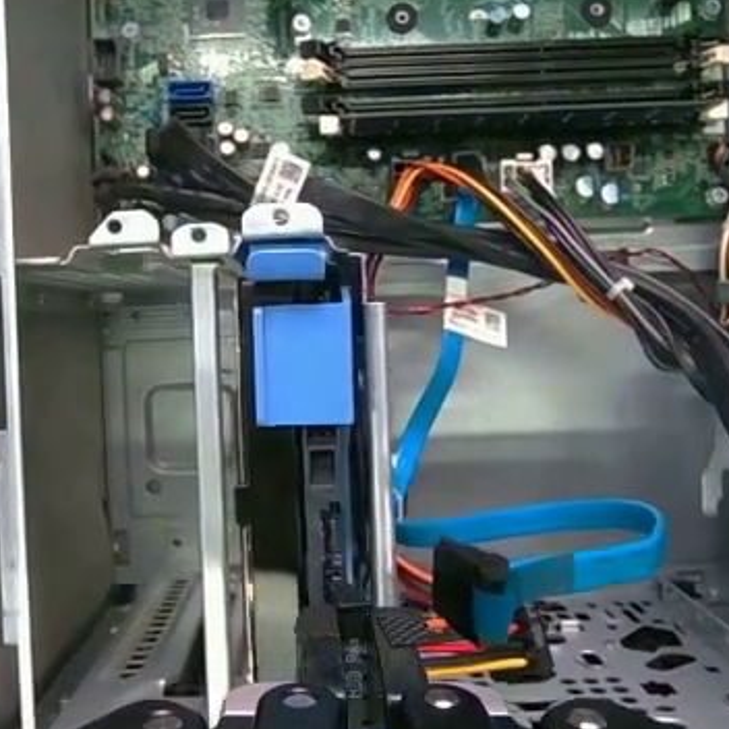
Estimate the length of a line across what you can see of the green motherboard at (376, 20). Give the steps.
True span ≈ 24.5 cm
Opposite edges: (94, 20), (725, 20)
Span in the image = 725 − 94 = 631 px
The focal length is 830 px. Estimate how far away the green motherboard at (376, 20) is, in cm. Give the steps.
Depth = focal length × true span / span in the image = 830 × 24.5 / 631 = 32.2 cm
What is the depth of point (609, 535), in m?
0.33
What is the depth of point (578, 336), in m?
0.33
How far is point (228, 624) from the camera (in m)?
0.18
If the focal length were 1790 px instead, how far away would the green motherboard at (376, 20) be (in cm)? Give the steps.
Depth = focal length × true span / span in the image = 1790 × 24.5 / 631 = 69.5 cm
